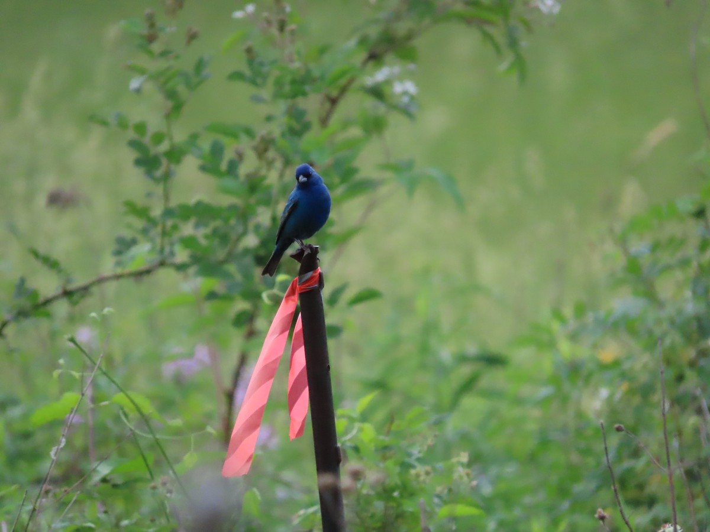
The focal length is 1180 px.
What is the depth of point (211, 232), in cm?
174.9
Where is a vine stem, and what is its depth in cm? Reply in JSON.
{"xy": [139, 412], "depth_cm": 138.1}
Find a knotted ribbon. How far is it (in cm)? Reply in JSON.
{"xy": [266, 379], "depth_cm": 128.9}
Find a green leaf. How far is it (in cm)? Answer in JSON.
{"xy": [458, 511], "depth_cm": 140.6}
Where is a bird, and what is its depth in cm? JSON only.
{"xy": [301, 213], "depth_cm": 137.7}
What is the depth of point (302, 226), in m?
1.39
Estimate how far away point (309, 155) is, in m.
1.74
